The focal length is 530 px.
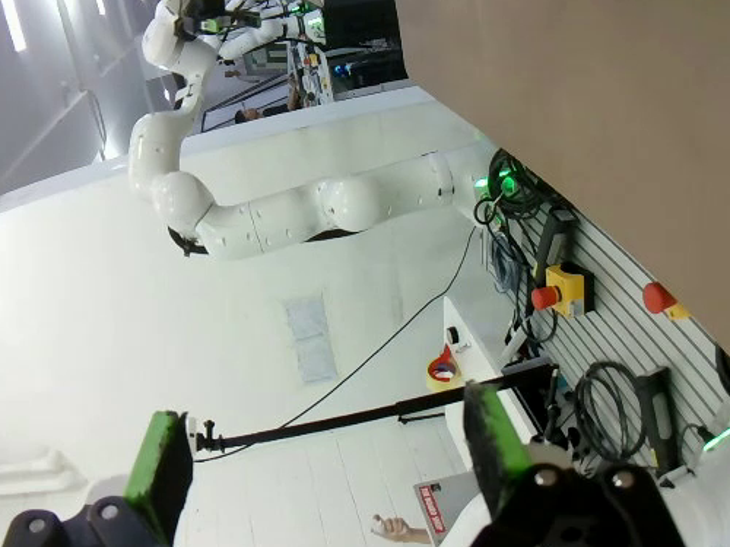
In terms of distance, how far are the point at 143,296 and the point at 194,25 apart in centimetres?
157.7

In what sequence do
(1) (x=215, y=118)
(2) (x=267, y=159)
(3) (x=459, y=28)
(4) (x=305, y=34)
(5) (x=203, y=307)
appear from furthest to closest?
1. (1) (x=215, y=118)
2. (4) (x=305, y=34)
3. (5) (x=203, y=307)
4. (2) (x=267, y=159)
5. (3) (x=459, y=28)

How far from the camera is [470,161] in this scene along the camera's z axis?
3.387 ft

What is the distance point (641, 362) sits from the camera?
2.503 feet

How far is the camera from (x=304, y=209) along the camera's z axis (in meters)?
0.988

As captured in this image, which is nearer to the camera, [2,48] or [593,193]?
[593,193]

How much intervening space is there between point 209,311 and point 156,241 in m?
0.437

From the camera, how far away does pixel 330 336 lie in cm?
264.8

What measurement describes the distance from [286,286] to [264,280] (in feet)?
0.353

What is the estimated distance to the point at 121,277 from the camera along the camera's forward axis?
2196mm

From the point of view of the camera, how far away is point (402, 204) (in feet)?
3.366

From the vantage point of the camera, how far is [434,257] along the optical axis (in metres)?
2.535

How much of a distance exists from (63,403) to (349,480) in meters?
1.744

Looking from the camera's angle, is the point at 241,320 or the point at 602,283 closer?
the point at 602,283

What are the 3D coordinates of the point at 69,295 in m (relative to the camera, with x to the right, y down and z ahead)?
(-1.375, 0.109, 2.179)

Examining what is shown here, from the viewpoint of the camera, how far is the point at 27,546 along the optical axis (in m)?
0.092

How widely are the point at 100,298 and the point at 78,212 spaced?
0.447 meters

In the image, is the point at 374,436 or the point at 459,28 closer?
the point at 459,28

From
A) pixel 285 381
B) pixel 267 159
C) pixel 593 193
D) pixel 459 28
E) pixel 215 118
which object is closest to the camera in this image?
pixel 593 193

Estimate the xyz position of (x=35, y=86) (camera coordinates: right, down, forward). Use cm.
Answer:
(-227.4, -130.0, 297.7)

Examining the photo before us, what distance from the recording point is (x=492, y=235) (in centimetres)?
121.7

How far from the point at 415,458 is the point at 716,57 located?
3.083 metres

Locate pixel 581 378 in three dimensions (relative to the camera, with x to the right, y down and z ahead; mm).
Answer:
(429, 207, 963)
